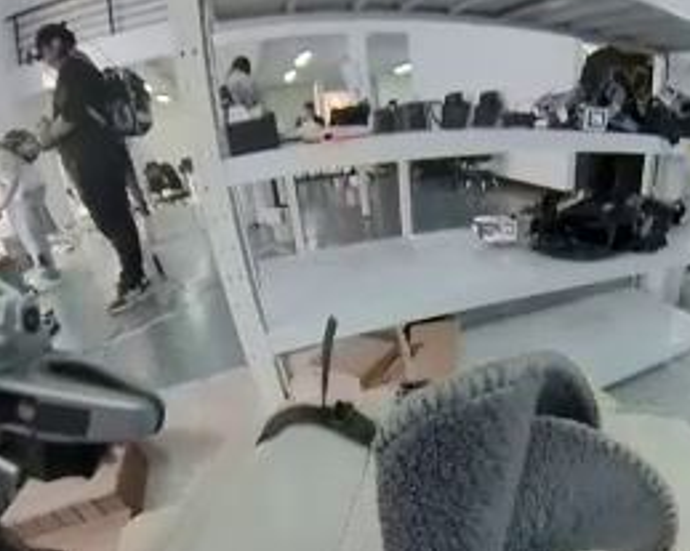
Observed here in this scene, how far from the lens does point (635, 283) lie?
6.254 ft

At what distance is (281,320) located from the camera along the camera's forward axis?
0.977 metres

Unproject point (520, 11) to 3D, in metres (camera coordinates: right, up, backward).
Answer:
(0.538, 0.944, -1.235)

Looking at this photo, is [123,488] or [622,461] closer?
[622,461]

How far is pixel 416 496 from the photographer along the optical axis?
0.067 meters

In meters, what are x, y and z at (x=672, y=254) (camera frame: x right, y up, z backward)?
(1.143, 0.133, -1.145)

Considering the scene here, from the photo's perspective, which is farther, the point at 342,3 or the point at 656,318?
the point at 656,318

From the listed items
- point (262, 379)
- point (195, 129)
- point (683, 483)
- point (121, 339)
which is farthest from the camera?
point (121, 339)

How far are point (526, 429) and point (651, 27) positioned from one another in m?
1.762

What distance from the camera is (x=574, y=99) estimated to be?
106.7 centimetres

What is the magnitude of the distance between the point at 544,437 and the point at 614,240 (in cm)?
140.4

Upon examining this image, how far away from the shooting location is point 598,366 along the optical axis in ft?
4.359

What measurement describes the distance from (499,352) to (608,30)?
139.8 centimetres

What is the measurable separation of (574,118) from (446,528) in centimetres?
130.8

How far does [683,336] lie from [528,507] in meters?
2.005

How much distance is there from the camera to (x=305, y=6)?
1.212 m

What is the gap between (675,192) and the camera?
162.9 cm

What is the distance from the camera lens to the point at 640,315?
5.286ft

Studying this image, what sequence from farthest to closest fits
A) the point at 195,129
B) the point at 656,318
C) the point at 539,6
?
the point at 656,318
the point at 539,6
the point at 195,129

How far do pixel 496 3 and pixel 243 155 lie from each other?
1.009m

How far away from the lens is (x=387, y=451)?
7.4 centimetres

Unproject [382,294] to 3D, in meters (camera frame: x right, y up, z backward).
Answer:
(0.094, -0.046, -1.048)

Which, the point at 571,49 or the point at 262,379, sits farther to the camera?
the point at 571,49
